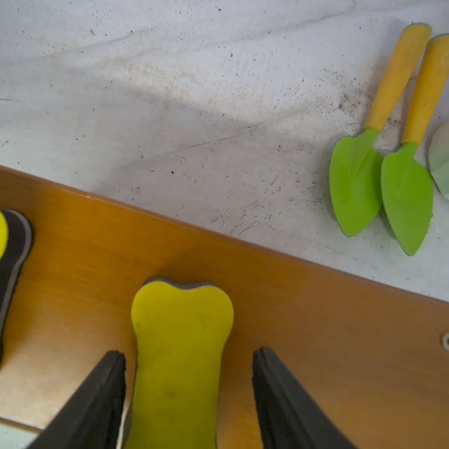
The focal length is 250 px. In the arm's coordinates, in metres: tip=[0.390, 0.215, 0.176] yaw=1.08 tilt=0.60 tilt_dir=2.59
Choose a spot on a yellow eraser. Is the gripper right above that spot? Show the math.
Yellow eraser: at (181, 318)
Spot straight below the gripper: (189, 363)
Error right in the image ≈ -0.004 m
Error up in the image ≈ 0.016 m
Image right, in the arm's axes = (cos(yaw), sin(yaw)) = (cos(1.08), sin(1.08)) = (0.471, 0.882)
Image up, in the arm's axes = (-sin(yaw), cos(yaw)) = (-0.882, 0.471)
Move = error right · image right + error up · image up = -0.004 · (0.471, 0.882) + 0.016 · (-0.882, 0.471) = (-0.016, 0.004) m
Target = tip + move = (0.390, 0.215) + (-0.016, 0.004) = (0.374, 0.219) m
Length of the move = √((-0.016)² + 0.004²) = 0.016 m
Lined up (within 0.02 m)? 0.016 < 0.02, so yes
